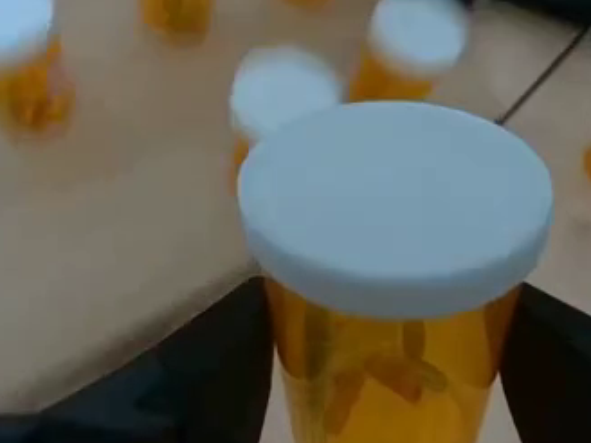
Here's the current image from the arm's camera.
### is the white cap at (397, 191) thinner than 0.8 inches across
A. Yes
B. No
B

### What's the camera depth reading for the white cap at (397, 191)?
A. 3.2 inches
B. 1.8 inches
A

